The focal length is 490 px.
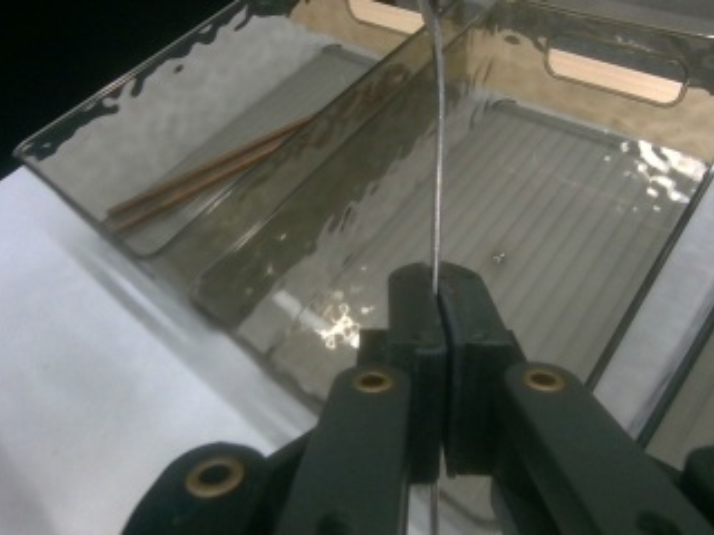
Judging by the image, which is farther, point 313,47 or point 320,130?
point 313,47

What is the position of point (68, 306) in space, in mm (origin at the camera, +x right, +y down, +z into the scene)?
(-186, 25, 325)

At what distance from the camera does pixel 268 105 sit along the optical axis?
1.337ft

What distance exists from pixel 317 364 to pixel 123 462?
11.0 centimetres

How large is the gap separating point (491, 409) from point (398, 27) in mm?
386

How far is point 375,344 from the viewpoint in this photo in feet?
0.275

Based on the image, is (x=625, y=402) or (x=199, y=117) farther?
(x=199, y=117)

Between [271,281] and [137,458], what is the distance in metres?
0.114

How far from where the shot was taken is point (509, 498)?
68mm

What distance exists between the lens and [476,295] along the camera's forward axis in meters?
0.090

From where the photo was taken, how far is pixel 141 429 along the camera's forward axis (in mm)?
264

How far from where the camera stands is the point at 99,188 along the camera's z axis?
1.148 feet

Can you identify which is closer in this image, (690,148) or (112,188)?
(690,148)

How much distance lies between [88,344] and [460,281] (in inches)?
11.08

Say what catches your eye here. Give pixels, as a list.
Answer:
- dark spoon [438,179]

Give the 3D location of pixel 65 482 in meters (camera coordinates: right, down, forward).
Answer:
(-0.148, 0.110, 0.255)

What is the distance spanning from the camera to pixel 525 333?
246 mm

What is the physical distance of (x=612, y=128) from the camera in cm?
31.0
